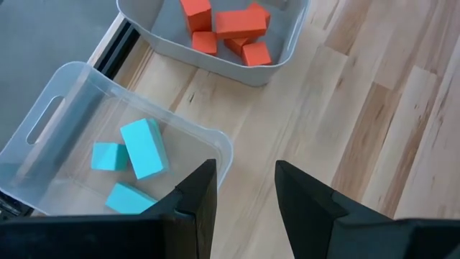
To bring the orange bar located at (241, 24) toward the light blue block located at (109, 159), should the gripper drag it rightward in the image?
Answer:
No.
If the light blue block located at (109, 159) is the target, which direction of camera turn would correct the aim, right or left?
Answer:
Left.
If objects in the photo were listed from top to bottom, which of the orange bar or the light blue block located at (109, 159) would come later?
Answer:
The light blue block.
